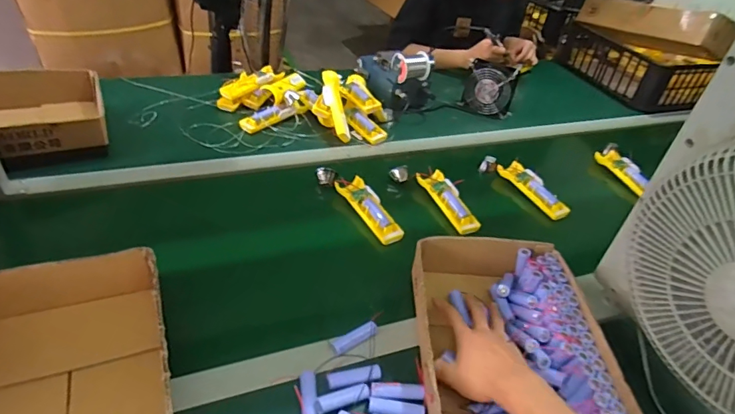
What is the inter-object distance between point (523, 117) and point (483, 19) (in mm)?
527

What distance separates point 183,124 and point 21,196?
0.333m

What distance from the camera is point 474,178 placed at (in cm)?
100.2

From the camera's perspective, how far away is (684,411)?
2.261 ft

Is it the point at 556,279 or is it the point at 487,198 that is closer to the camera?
the point at 556,279

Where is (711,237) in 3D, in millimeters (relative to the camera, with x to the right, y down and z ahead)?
(357, 32, 481)

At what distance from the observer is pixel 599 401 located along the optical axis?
52.4 cm

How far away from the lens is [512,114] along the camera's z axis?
47.16 inches

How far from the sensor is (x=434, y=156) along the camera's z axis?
3.474ft

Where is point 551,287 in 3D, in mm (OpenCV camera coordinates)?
(253, 110, 639)

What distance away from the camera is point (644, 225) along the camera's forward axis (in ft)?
1.806

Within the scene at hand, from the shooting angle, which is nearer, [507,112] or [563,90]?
[507,112]

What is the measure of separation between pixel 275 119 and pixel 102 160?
34.7cm

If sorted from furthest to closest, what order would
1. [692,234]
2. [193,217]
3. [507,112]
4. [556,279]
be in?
[507,112]
[193,217]
[556,279]
[692,234]

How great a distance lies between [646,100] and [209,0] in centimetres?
123.4

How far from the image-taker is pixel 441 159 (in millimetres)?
1042

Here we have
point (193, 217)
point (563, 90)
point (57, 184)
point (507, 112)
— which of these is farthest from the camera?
point (563, 90)

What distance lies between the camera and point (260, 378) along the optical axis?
0.565 metres

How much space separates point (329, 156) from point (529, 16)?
117.7cm

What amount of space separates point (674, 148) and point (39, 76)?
1.105 meters

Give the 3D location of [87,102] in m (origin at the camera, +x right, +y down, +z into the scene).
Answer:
(-0.603, -0.225, 0.998)

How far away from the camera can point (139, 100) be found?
103.5 centimetres

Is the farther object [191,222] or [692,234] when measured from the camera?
[191,222]
